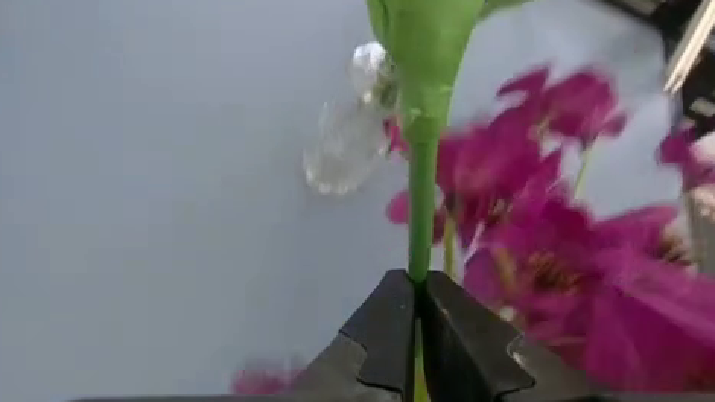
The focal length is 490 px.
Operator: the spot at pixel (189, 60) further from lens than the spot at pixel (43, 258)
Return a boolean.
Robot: true
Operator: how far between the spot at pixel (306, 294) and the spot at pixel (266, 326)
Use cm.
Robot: roughly 3.7 centimeters
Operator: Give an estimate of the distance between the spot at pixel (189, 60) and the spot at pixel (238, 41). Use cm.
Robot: roughly 5.0 centimeters
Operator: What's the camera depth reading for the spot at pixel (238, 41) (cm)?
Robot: roughly 44.3 centimeters
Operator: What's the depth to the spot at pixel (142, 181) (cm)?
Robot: roughly 35.4 centimeters
